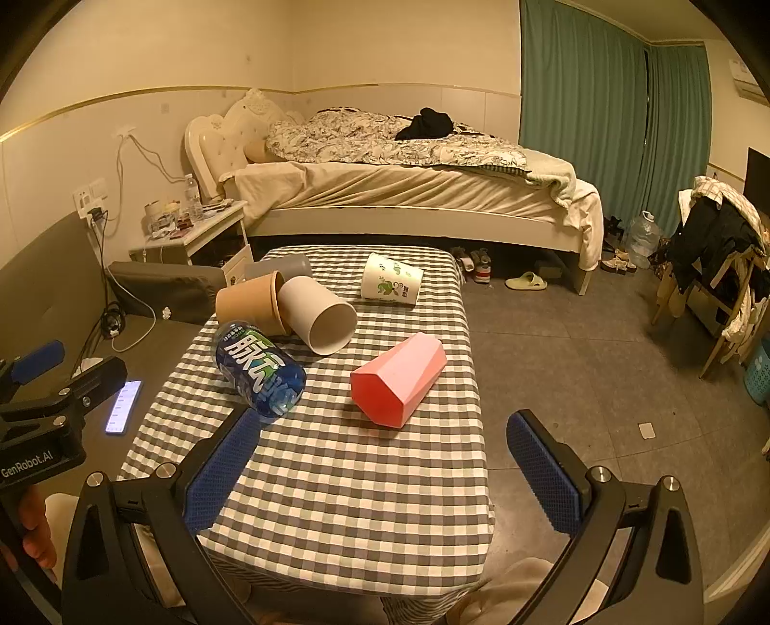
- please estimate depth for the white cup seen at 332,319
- Roughly 14 inches.
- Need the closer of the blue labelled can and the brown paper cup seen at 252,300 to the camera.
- The blue labelled can is closest.
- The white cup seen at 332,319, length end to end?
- I'd say 4 inches.
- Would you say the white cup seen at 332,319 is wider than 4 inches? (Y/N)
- N.
